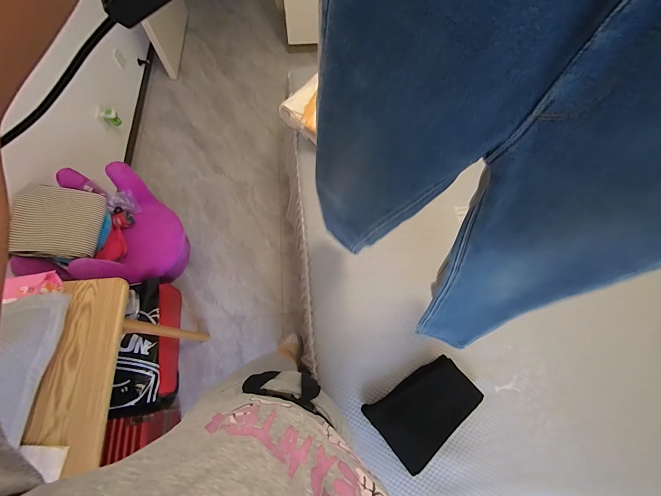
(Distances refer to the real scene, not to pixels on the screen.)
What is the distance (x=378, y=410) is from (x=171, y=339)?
35.04 inches

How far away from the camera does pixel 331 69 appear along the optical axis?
31.4 cm

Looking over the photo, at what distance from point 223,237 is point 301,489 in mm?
1434

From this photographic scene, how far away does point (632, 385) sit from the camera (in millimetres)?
867

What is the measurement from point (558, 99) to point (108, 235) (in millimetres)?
1377

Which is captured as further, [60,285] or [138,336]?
[138,336]

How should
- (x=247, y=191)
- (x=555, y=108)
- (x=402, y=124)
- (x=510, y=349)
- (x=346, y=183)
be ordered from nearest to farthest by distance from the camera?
(x=555, y=108), (x=402, y=124), (x=346, y=183), (x=510, y=349), (x=247, y=191)

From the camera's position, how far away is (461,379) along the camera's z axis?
816 millimetres

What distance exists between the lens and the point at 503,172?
301 mm

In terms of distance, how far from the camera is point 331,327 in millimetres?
908

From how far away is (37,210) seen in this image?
957 millimetres

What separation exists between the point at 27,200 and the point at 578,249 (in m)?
1.389

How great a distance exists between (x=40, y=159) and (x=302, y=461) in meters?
1.397

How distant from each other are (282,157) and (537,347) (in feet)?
4.583

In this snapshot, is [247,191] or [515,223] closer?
[515,223]

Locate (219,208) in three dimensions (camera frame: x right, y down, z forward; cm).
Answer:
(-59.0, -21.0, 156.9)

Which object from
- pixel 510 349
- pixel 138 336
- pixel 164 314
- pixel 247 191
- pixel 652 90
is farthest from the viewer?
pixel 247 191

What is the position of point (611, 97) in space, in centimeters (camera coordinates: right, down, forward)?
(20.1, -10.8, 22.0)

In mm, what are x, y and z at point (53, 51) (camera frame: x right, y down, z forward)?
(-165, -117, 176)

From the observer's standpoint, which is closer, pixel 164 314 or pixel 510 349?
pixel 510 349

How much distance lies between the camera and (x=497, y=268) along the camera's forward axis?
45.0 centimetres

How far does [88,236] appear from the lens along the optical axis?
3.472 feet

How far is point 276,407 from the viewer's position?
250 millimetres
